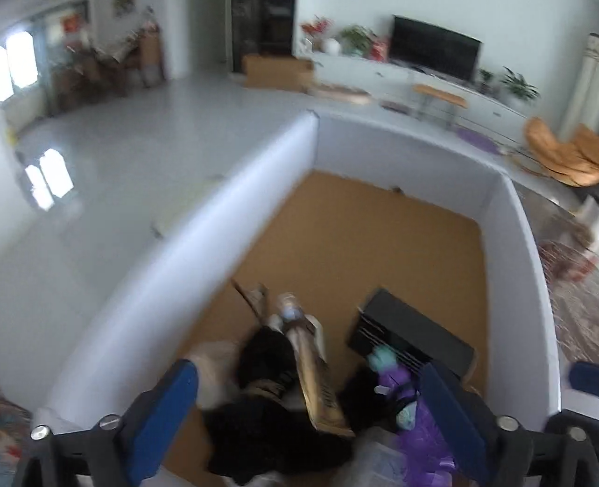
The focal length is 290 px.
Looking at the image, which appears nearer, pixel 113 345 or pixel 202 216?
pixel 113 345

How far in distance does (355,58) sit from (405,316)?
3009 millimetres

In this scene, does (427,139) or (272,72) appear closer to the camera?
(427,139)

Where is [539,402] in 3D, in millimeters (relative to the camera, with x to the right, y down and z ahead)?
(176, 107, 129)

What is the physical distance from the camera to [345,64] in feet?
8.267

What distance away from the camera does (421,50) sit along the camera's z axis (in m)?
2.220

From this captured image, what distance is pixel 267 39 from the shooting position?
8.959ft

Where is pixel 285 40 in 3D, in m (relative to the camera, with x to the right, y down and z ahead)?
(-0.171, -2.326, 2.673)

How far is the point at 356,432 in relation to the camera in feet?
0.584

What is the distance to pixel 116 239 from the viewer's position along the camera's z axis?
1.225 m

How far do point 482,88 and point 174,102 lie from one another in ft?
10.410

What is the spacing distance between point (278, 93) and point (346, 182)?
2.657 metres

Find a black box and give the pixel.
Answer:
[412, 337]

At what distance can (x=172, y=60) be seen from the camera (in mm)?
3073

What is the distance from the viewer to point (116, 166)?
1.734 metres

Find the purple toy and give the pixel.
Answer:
[407, 421]

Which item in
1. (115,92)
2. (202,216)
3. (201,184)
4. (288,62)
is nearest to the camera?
(202,216)

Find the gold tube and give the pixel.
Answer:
(314, 361)

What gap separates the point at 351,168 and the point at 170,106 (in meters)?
2.894

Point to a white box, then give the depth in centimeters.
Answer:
(517, 258), 25.0 centimeters

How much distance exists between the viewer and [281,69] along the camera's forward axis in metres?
2.468
